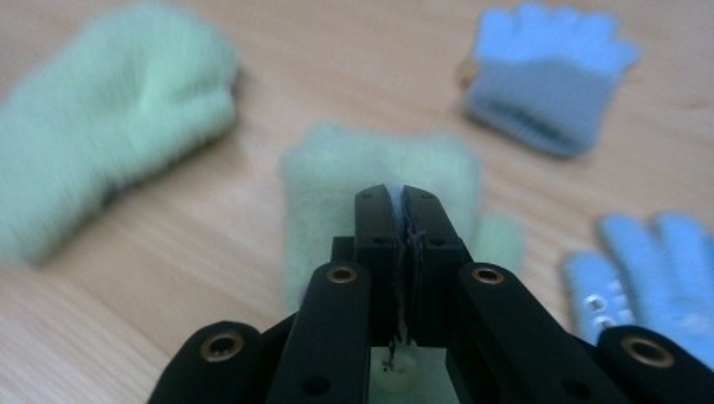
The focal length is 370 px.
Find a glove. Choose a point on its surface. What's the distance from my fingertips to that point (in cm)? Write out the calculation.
Where the fingertips would meet: at (385, 223), depth ≈ 11.2 cm
Glove: at (549, 54), depth ≈ 19.2 cm
Ahead = object depth − fingertip depth = 19.2 − 11.2 = 8.0 cm
Right of the fingertips ≈ 9.4 cm
Down from the fingertips ≈ -8.4 cm
Straight-line distance = √(ahead² + right² + down²) = √(8.0² + 9.4² + (-8.4)²) = 14.9 cm
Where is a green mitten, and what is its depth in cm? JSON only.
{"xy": [125, 103], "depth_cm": 13.7}
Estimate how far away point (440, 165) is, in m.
0.103
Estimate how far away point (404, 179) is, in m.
0.100
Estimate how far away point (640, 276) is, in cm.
12.8
